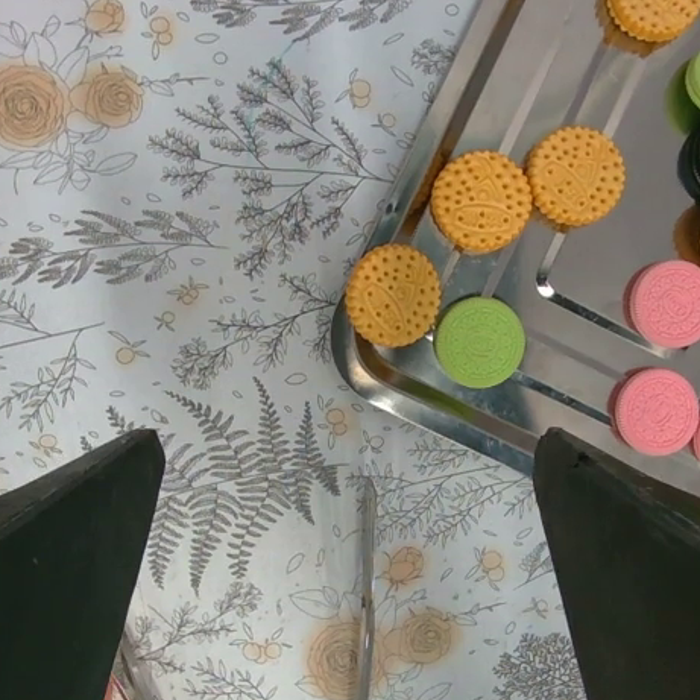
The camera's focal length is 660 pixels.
### Is the pink cookie at (656, 404) to the left or right of the orange cookie at (482, 202) in the image?
1) left 2) right
2)

### Hey, can you tell whether the tray at (548, 70) is left or right of the gripper in this picture?
1) left 2) right
2)

### Is the tray at (548, 70) located up or down from the pink cookie at (656, 404), as seen in the picture?
1) down 2) up
2)

### in the photo, does the orange cookie at (482, 202) have to go down or up to get to the tray at (548, 70)?
1) down 2) up
2)

